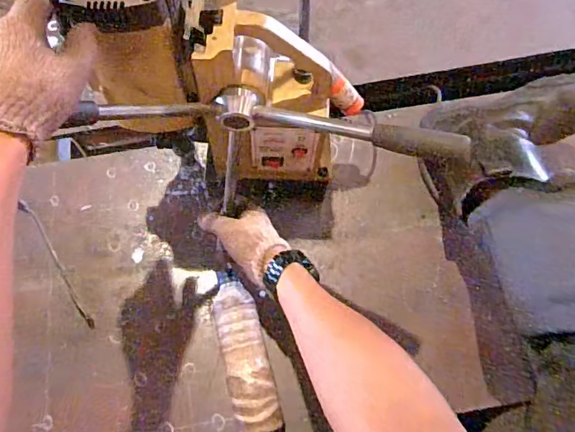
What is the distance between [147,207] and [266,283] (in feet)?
1.021

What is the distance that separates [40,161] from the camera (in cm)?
79.5

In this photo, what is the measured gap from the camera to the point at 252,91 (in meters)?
0.524

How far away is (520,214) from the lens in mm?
657

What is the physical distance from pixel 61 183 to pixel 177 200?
0.214m

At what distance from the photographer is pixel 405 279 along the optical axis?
77.5 centimetres

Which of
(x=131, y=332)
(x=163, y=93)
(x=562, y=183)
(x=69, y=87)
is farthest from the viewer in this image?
(x=131, y=332)

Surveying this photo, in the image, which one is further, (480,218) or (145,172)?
(145,172)

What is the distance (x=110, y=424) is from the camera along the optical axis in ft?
2.212

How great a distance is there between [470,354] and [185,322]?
420 millimetres

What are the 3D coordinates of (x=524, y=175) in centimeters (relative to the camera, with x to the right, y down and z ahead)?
(31.9, -5.8, 66.9)

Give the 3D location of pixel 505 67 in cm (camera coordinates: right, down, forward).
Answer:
(43.6, -30.2, 96.9)

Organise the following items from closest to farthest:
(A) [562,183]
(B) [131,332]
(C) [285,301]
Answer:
(C) [285,301]
(A) [562,183]
(B) [131,332]

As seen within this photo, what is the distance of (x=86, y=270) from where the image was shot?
2.419 feet

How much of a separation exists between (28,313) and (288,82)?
1.698ft

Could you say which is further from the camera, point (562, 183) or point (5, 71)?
point (562, 183)

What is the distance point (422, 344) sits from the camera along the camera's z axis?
2.450 feet

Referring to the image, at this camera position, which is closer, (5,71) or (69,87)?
(5,71)

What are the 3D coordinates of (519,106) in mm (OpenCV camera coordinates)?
(363, -175, 765)

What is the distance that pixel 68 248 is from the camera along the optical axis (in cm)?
74.7

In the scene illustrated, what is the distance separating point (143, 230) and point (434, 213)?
482 mm

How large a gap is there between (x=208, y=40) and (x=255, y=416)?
1.593 ft

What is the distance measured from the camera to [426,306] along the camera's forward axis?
0.761m
